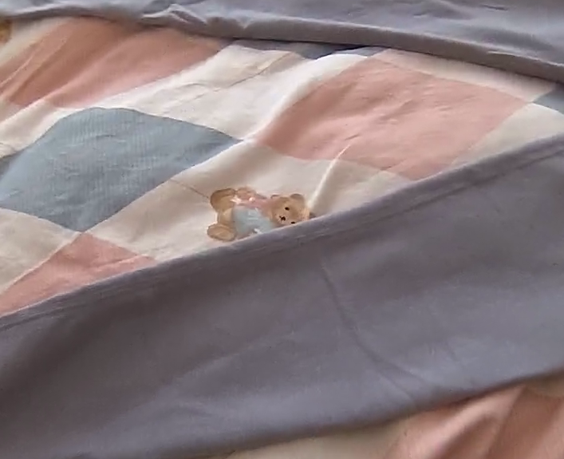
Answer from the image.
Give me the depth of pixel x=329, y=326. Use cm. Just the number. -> 36.3
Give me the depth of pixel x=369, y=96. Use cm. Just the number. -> 46.5
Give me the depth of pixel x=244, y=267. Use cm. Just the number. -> 37.7
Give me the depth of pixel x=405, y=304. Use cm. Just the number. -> 37.2
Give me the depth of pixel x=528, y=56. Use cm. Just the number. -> 47.9
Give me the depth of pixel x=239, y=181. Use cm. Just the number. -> 42.0
